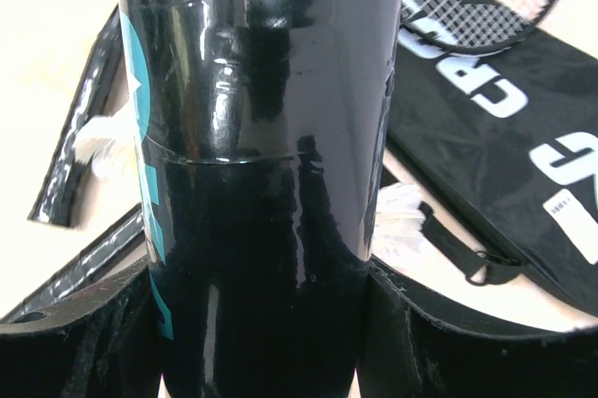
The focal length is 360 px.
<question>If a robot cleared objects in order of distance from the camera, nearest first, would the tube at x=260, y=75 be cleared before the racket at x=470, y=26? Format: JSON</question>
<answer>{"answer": "yes"}</answer>
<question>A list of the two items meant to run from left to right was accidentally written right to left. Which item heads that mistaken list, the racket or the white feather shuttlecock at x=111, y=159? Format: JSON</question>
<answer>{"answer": "the racket"}</answer>
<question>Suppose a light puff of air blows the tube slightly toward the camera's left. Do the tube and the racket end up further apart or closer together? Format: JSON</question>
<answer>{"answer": "further apart"}</answer>
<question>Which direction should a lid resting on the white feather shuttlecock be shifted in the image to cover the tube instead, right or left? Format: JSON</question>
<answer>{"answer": "right"}</answer>
